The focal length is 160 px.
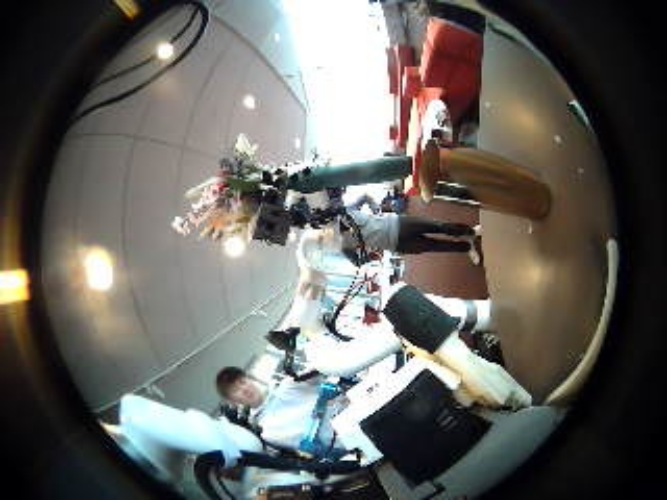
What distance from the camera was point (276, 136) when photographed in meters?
2.56

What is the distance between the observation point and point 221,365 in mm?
1593

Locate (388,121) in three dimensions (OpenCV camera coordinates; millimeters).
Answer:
(1733, -3570, 3588)

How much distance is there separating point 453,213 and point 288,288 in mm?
3343

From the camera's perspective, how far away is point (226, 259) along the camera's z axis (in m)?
1.84

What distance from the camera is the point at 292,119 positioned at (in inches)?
117.61

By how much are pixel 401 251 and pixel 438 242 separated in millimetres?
377

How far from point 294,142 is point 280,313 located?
384.7cm

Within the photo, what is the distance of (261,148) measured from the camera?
7.404 feet

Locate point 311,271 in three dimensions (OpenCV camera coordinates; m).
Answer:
(-0.052, 0.080, 0.488)

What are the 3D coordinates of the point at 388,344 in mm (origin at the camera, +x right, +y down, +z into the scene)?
(152, 247, 340)

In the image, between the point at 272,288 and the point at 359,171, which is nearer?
the point at 359,171

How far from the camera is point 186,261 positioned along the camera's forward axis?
1298 mm

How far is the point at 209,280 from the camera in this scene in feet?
5.21

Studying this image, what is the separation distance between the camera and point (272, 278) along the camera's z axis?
9.260 feet

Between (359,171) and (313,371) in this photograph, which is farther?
(313,371)

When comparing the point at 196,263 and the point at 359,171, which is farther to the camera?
the point at 196,263

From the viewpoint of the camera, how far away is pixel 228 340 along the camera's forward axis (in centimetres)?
179.0

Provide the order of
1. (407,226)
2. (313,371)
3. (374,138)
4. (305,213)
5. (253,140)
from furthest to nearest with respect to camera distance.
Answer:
(374,138) → (253,140) → (407,226) → (313,371) → (305,213)

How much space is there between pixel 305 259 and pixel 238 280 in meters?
1.98

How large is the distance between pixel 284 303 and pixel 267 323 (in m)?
0.63

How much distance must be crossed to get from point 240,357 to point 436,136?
384.0 centimetres

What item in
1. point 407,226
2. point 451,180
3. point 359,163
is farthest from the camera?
point 407,226
